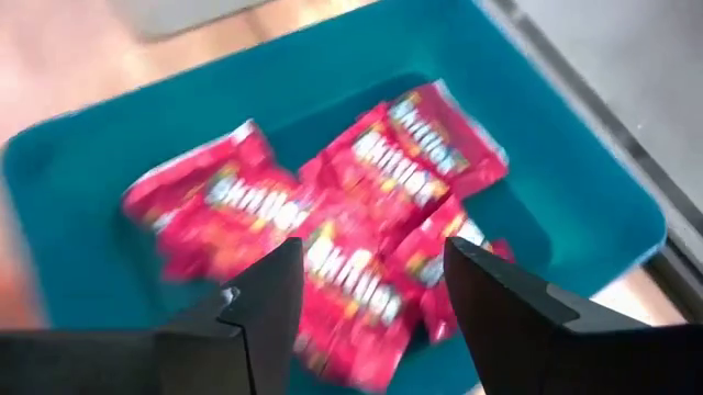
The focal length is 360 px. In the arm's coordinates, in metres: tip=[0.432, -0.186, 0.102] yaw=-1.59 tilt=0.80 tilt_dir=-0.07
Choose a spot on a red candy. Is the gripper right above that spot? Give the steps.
Red candy: at (443, 137)
Going straight down, the gripper lands at: (362, 300)
Offset right in the picture: about 0.055 m
Offset up in the picture: about 0.106 m
Picture right, in the arm's axes = (cos(yaw), sin(yaw)) = (cos(-1.59), sin(-1.59)) = (-0.019, -1.000)
Picture up, in the arm's axes = (-sin(yaw), cos(yaw)) = (1.000, -0.019)
Move = offset right * picture right + offset up * picture up = 0.055 * (-0.019, -1.000) + 0.106 * (1.000, -0.019) = (0.105, -0.057) m
Goal = tip + move = (0.432, -0.186) + (0.105, -0.057) = (0.537, -0.243) m
Distance to move = sqrt(0.105^2 + (-0.057)^2) = 0.119 m
Lined up (within 0.02 m)? 0.119 >= 0.02, so no
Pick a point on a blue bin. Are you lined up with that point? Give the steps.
Blue bin: at (575, 214)
Going straight down, the gripper lands at: (362, 300)
Offset right in the picture: about 0.127 m
Offset up in the picture: about 0.050 m
Picture right, in the arm's axes = (cos(yaw), sin(yaw)) = (cos(-1.59), sin(-1.59)) = (-0.019, -1.000)
Picture up, in the arm's axes = (-sin(yaw), cos(yaw)) = (1.000, -0.019)
Move = offset right * picture right + offset up * picture up = 0.127 * (-0.019, -1.000) + 0.050 * (1.000, -0.019) = (0.048, -0.128) m
Goal = tip + move = (0.432, -0.186) + (0.048, -0.128) = (0.480, -0.314) m
Distance to move = sqrt(0.048^2 + (-0.128)^2) = 0.137 m
Lined up (within 0.02 m)? 0.137 >= 0.02, so no
